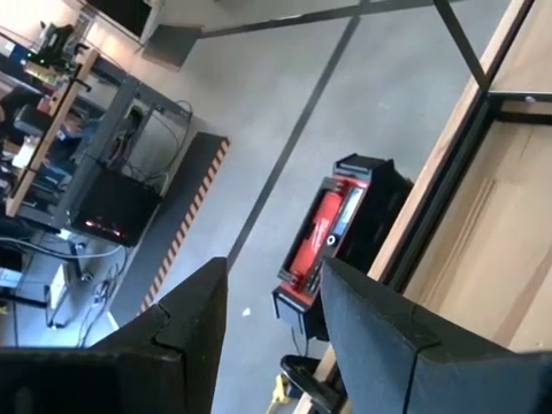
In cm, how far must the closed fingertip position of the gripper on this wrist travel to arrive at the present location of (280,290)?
102.4

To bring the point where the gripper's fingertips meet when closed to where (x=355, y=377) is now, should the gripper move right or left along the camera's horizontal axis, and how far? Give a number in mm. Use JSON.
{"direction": "right", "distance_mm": 17}

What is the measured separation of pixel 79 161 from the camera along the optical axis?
8.858ft

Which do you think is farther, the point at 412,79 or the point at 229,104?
the point at 229,104

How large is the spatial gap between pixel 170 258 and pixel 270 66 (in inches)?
57.08

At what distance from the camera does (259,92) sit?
8.075 feet

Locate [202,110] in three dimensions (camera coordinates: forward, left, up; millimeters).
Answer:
(2958, 590, 770)

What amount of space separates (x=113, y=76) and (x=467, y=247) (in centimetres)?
315.0

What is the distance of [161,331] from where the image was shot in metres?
0.062

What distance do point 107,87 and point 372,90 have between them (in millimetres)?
2236

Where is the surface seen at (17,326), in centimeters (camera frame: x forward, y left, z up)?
(409.2, 303.3, -140.1)

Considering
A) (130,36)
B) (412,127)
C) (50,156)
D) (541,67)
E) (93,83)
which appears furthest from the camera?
(130,36)

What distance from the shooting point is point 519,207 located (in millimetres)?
345

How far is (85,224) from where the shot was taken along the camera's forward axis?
2.716m

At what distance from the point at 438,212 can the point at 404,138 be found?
4.044 feet

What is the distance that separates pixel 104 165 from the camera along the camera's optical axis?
2799 millimetres

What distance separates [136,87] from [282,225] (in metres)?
1.882

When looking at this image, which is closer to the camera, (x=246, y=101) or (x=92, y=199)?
(x=246, y=101)

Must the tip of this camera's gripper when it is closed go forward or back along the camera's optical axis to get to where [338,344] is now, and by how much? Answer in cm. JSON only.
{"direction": "back", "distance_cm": 1.7}

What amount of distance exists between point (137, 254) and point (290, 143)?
5.195 ft

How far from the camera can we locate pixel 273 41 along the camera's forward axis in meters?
2.580

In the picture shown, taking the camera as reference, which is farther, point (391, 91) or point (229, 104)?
point (229, 104)

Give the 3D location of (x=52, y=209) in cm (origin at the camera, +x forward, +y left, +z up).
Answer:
(278.3, 176.1, -2.3)

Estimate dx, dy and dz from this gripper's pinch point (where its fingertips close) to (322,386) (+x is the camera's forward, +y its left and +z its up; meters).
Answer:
(0.265, -0.045, -0.160)

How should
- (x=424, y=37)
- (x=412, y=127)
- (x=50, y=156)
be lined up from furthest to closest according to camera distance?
1. (x=50, y=156)
2. (x=424, y=37)
3. (x=412, y=127)

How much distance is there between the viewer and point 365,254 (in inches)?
43.25

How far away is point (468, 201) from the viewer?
37.7cm
